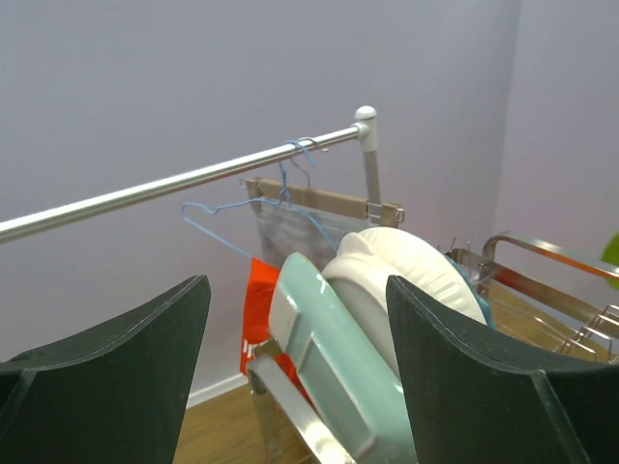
[INFO] lateral move to align with the white clothes rail: Left: 275 millimeters.
[INFO] axial distance tip to the white clothes rail: 151 millimeters.
